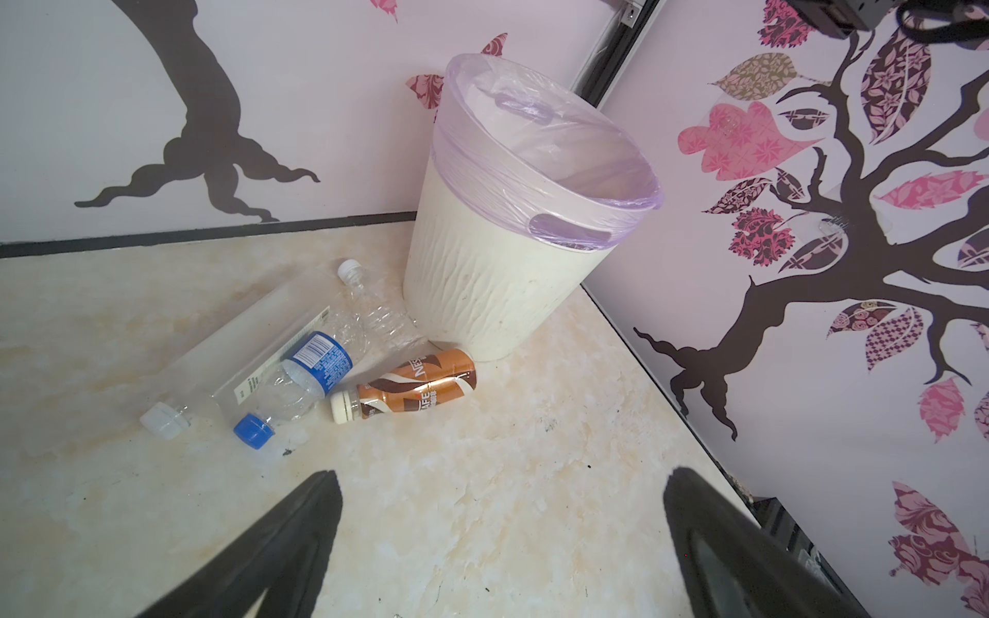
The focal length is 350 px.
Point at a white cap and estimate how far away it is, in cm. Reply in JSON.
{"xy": [166, 423], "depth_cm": 29.7}
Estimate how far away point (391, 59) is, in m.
0.474
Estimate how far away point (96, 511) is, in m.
0.279
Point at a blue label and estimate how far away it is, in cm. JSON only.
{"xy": [321, 355], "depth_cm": 37.1}
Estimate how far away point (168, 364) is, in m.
0.358
